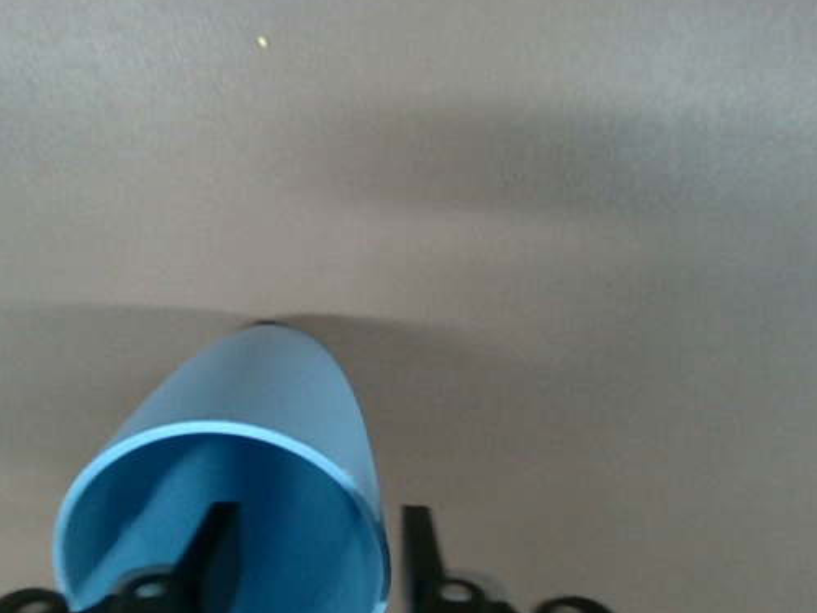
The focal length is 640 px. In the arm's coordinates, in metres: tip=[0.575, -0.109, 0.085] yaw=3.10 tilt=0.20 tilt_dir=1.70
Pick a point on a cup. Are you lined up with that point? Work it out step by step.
Cup: pixel (280, 410)
Where the gripper would land: (324, 416)
Gap right in the picture ~ -0.007 m
Gap up in the picture ~ 0.046 m
Picture right, in the arm's axes = (cos(yaw), sin(yaw)) = (cos(3.10), sin(3.10)) = (-0.999, 0.042)
Picture up, in the arm's axes = (-sin(yaw), cos(yaw)) = (-0.042, -0.999)
Move = gap right * picture right + gap up * picture up = -0.007 * (-0.999, 0.042) + 0.046 * (-0.042, -0.999) = (0.005, -0.046) m
Target = tip + move = (0.575, -0.109) + (0.005, -0.046) = (0.580, -0.155) m
Distance to move = sqrt(0.005**2 + (-0.046)**2) = 0.046 m
Lined up (within 0.02 m)? 0.046 >= 0.02, so no
